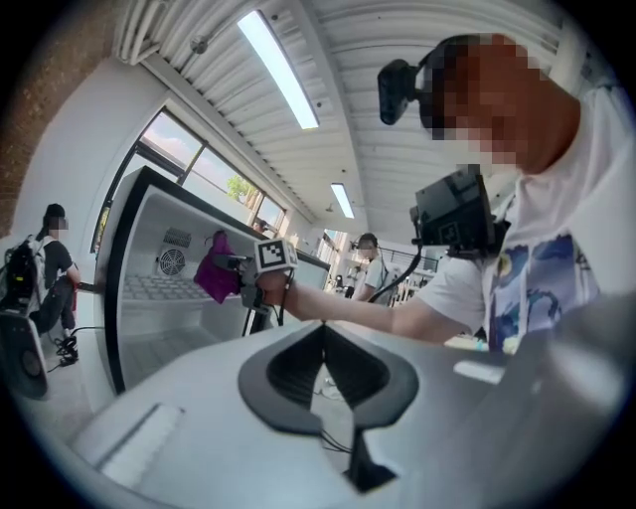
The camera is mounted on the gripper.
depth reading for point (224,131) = 1.67 metres
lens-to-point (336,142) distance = 1.72 metres
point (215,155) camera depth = 2.01 metres
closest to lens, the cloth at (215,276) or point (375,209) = The cloth at (215,276)
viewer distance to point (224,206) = 2.49 metres
